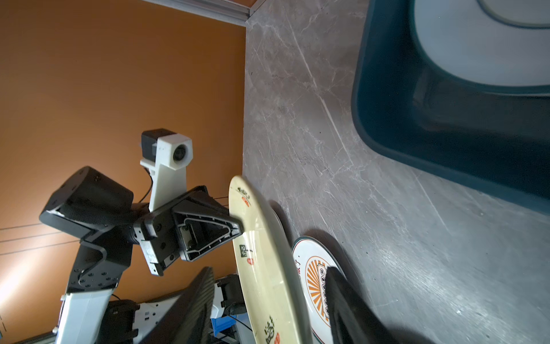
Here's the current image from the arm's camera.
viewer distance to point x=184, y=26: 23.4 inches.
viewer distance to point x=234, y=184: 7.0 inches.
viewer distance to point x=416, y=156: 5.8 inches.
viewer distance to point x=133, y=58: 22.2 inches.
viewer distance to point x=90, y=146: 22.6 inches.
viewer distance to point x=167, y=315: 2.6 inches.
